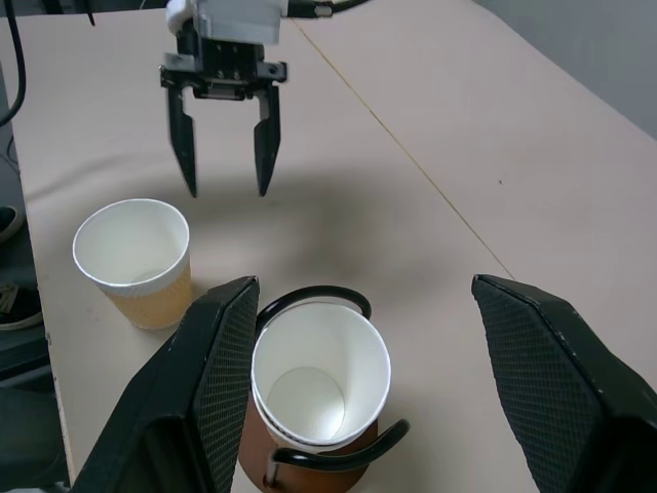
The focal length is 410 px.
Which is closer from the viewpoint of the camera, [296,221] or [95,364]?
[95,364]

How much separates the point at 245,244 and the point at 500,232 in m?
0.272

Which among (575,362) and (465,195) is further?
(465,195)

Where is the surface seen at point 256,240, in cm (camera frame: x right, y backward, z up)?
(-6.2, -38.1, 0.6)

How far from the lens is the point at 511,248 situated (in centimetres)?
43.2

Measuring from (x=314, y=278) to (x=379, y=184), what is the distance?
15.0 cm

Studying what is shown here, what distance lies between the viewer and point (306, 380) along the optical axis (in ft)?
1.008

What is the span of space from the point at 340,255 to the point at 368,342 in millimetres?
162

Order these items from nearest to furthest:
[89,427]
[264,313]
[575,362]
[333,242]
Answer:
[575,362], [264,313], [89,427], [333,242]

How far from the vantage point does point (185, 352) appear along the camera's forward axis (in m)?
0.067

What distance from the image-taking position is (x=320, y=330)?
25.3 centimetres

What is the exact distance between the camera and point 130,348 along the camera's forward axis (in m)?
0.313

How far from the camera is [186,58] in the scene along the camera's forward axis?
25.3 centimetres

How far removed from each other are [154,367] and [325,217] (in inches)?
13.91

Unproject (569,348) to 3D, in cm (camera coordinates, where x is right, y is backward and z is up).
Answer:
(4.1, -6.7, -1.7)

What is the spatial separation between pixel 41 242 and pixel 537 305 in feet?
1.322

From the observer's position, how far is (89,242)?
282mm

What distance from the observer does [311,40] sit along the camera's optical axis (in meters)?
0.621

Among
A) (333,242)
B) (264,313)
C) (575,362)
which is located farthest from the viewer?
(333,242)

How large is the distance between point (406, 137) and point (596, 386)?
48.6 cm

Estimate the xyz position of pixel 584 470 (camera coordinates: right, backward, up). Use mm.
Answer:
(40, -62, -34)

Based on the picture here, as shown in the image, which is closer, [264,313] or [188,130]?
[264,313]

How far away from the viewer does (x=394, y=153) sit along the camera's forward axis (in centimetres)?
49.3
